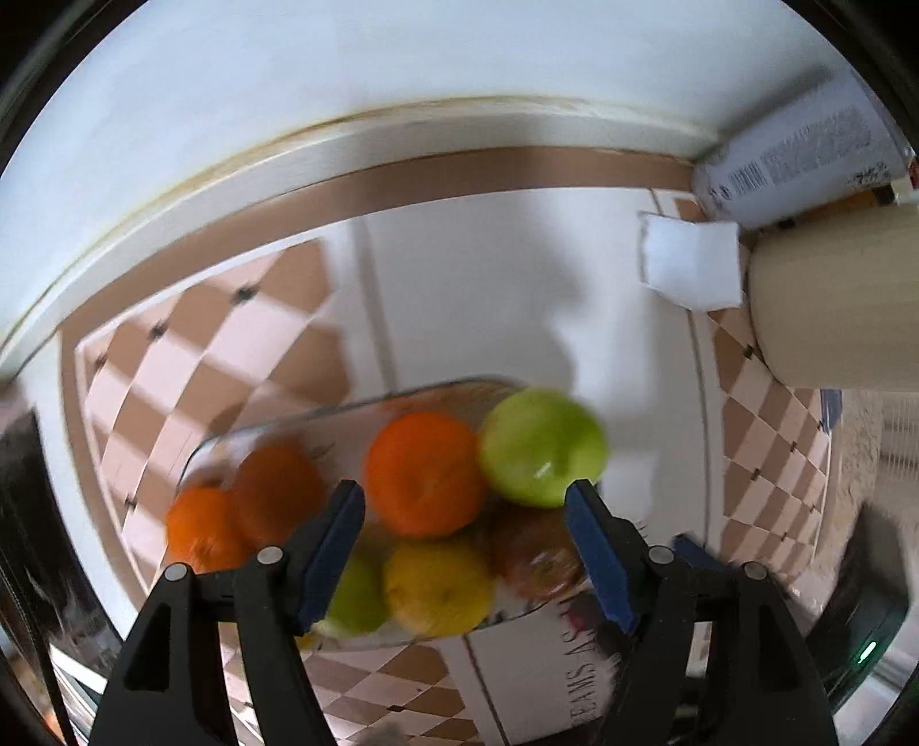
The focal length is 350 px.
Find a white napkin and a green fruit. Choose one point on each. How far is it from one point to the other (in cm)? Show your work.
White napkin: pixel (690, 263), depth ≈ 22.1 cm
Green fruit: pixel (540, 441), depth ≈ 14.2 cm
Difference across the image ≈ 19.0 cm
Depth difference = 22.1 − 14.2 = 7.9 cm
Total distance = √(difference across the image² + depth difference²) = √(19.0² + 7.9²) = 20.6 cm
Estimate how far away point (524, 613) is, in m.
0.20
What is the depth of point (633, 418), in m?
0.23
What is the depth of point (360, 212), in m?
0.20
